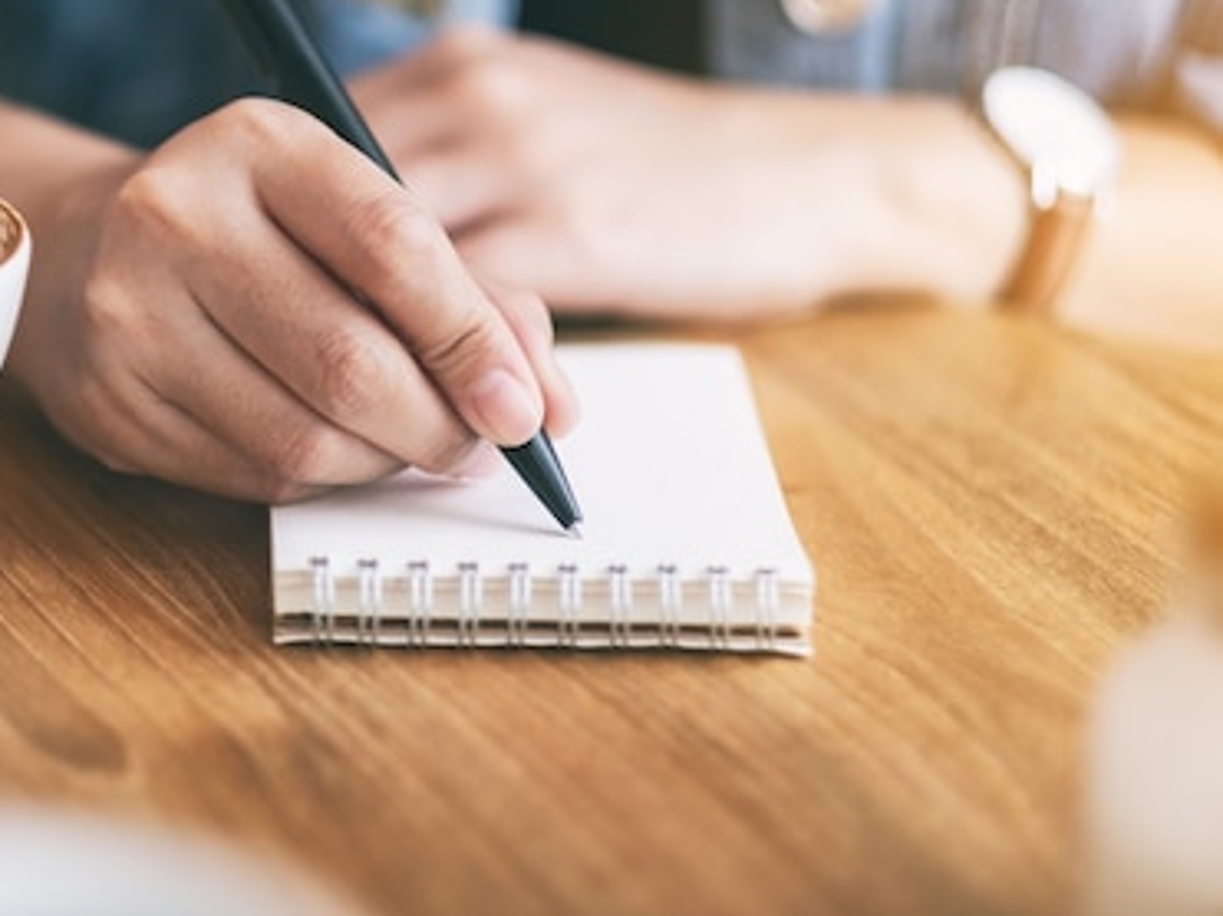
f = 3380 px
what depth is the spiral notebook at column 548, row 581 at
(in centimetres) 55.9
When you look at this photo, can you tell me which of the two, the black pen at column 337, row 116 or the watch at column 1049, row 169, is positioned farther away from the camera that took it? watch
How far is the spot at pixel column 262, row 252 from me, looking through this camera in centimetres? 58.7
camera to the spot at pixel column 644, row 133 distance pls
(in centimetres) 74.5
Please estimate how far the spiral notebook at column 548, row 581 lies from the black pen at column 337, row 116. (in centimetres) 11.0
